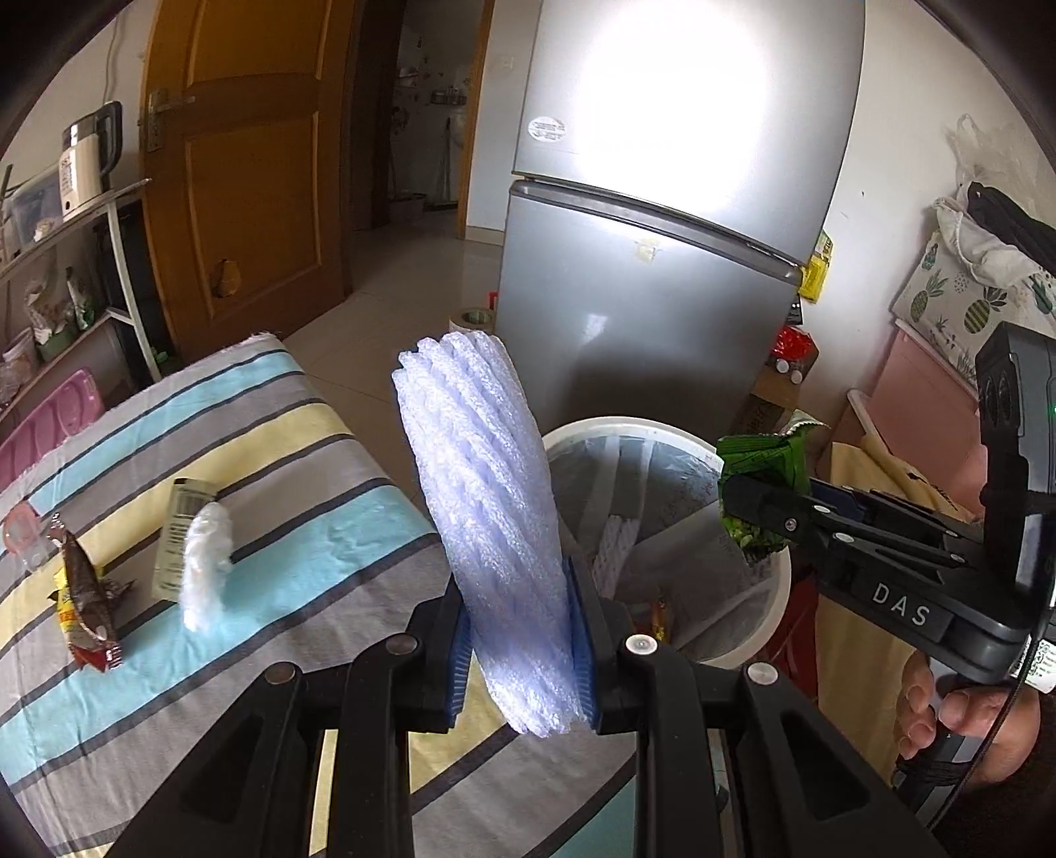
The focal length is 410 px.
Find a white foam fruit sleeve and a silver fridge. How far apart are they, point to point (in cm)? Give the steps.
White foam fruit sleeve: pixel (474, 439), depth: about 10.1 cm
Silver fridge: pixel (684, 138), depth: about 39.5 cm
Offset in the image plane: about 50.0 cm
Depth offset = 39.5 - 10.1 = 29.4 cm
Total distance = sqrt(offset in the image plane^2 + depth offset^2) = sqrt(50.0^2 + 29.4^2) = 58.0 cm
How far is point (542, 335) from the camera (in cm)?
69.8
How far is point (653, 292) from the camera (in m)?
0.57
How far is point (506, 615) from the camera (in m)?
0.09
